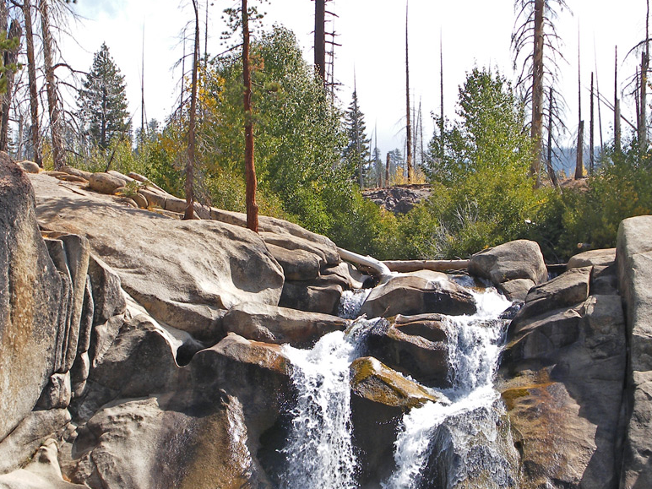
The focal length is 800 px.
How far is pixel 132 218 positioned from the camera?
20.6 meters

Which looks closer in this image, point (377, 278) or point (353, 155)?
point (377, 278)

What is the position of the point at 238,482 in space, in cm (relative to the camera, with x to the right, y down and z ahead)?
(-167, 454, 1527)

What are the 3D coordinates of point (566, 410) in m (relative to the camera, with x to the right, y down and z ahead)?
(4.68, 3.23, 15.58)

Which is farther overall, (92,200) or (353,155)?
(353,155)

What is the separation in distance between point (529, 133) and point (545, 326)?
21421 millimetres

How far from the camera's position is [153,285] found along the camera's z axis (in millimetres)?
18407

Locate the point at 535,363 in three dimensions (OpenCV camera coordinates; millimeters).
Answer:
(4472, 2548, 17129)

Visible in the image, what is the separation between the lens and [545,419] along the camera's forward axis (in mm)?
15428

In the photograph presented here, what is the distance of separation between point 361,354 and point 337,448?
2.80 metres

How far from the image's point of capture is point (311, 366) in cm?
1724

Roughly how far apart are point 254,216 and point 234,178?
5.84 metres

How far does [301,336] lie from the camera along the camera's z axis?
1913 cm

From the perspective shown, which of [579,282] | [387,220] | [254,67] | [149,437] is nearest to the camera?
[149,437]

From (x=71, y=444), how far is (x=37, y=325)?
2494mm

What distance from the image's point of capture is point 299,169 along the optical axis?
3573cm

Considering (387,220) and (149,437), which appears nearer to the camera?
(149,437)

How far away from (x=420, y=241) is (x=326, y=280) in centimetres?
935

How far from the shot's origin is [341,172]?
36.7m

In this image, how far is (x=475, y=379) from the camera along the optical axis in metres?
17.7

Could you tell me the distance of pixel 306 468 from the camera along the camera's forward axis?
15.8m

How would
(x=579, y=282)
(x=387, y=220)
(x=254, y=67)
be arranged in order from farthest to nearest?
(x=387, y=220), (x=254, y=67), (x=579, y=282)

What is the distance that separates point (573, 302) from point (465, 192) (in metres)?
13.2
